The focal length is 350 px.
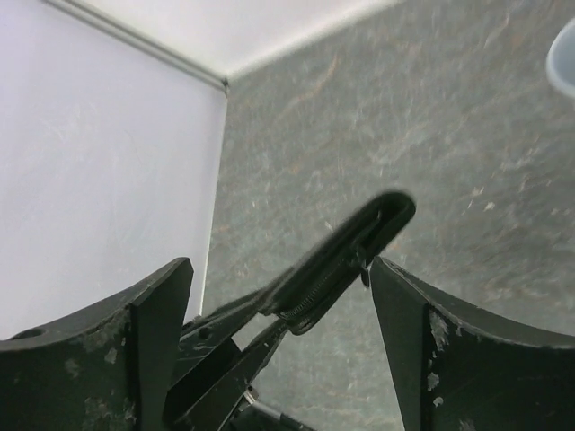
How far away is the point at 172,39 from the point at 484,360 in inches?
35.73

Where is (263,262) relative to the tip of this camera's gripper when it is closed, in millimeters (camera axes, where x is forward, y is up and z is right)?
(552, -72, -42)

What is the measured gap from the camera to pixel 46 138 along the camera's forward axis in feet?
2.203

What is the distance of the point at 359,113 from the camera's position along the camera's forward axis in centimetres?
59.1

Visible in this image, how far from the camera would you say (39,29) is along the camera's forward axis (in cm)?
66.7

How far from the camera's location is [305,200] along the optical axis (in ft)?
2.126

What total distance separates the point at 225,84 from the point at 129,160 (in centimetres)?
33.5

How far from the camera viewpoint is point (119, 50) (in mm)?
772

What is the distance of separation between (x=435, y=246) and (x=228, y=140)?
22.13 inches

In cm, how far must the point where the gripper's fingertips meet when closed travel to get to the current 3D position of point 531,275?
36.9

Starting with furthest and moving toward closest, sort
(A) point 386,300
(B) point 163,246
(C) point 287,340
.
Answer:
(B) point 163,246 → (C) point 287,340 → (A) point 386,300

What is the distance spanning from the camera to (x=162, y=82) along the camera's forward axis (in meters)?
0.842

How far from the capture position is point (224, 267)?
790 millimetres

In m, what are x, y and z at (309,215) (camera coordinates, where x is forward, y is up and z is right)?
(0.635, 0.001, 0.043)

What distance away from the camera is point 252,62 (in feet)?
2.749

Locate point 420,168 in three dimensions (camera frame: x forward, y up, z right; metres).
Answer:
(0.501, 0.069, 0.193)

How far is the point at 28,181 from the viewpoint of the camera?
0.650 metres

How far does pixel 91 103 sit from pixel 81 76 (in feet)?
0.181

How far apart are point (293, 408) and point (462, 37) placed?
0.630 m

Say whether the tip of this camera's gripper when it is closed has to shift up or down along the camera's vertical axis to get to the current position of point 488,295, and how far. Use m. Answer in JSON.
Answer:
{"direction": "down", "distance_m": 0.074}

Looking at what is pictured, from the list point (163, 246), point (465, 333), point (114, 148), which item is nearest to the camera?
point (465, 333)

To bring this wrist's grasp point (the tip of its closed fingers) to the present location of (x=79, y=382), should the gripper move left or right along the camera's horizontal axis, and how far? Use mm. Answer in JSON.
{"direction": "left", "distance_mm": 38}

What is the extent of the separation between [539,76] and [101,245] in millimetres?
798

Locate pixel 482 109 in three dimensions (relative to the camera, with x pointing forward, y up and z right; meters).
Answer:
(0.454, 0.139, 0.256)

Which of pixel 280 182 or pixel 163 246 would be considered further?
pixel 163 246

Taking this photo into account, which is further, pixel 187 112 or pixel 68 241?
pixel 187 112

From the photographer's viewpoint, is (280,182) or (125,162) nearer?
(280,182)
